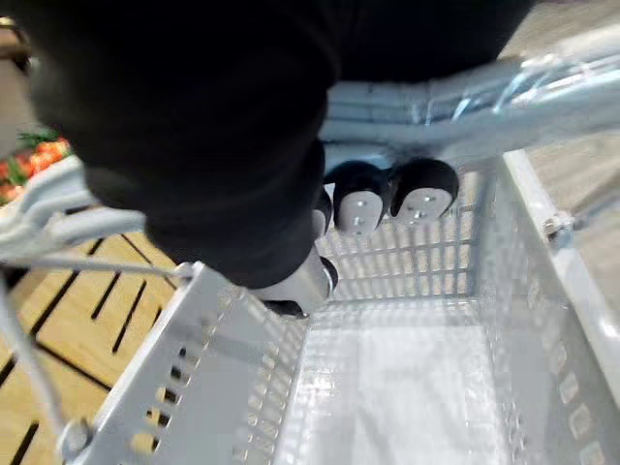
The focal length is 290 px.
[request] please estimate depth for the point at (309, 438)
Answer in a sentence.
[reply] The depth of the point at (309, 438) is 31.7 cm.
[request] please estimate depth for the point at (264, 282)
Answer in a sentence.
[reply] The depth of the point at (264, 282) is 8.5 cm.
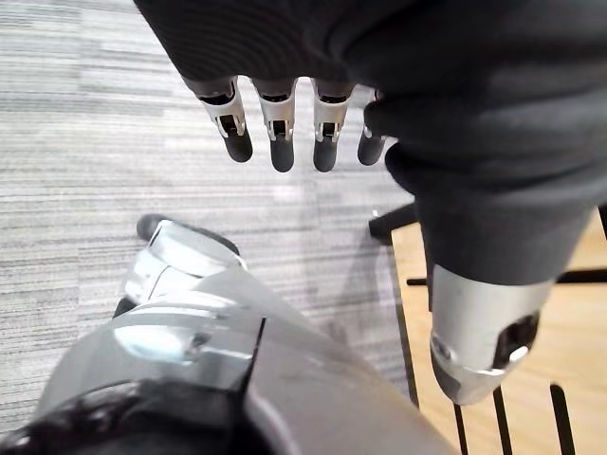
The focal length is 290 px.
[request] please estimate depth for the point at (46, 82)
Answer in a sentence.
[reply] The depth of the point at (46, 82) is 52.9 cm.
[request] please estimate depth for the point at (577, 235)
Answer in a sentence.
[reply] The depth of the point at (577, 235) is 6.2 cm.
